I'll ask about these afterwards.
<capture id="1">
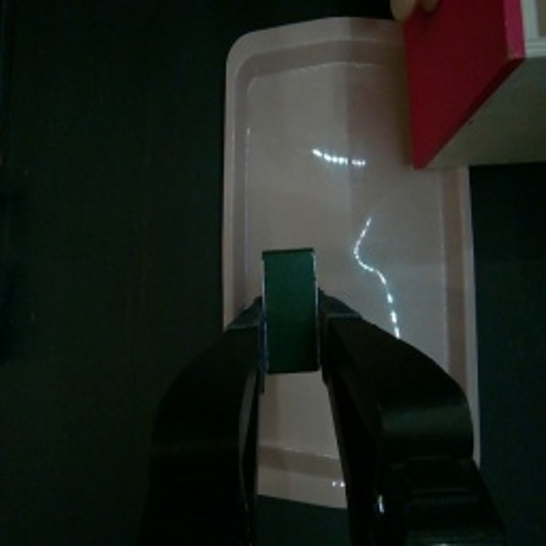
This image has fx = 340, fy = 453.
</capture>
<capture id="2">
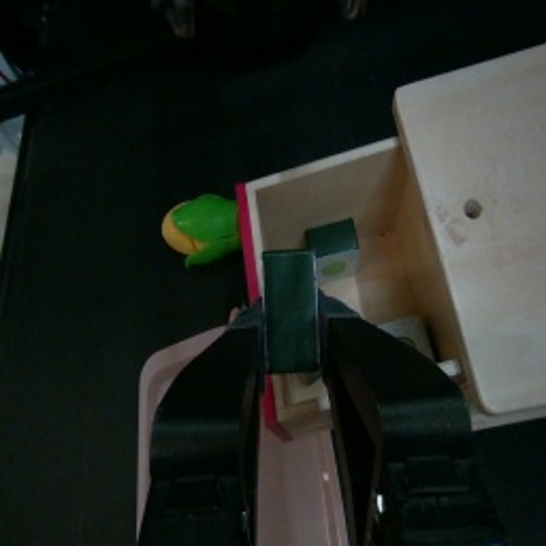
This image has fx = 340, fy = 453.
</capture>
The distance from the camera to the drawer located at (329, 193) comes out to 8.7 inches.
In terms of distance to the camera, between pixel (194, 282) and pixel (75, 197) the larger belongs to pixel (75, 197).
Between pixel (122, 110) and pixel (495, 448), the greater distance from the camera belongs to pixel (122, 110).
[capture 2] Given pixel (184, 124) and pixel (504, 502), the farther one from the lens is pixel (184, 124).
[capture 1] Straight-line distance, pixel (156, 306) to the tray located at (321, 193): 4.8 inches.
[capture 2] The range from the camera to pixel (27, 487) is 10.9 inches.
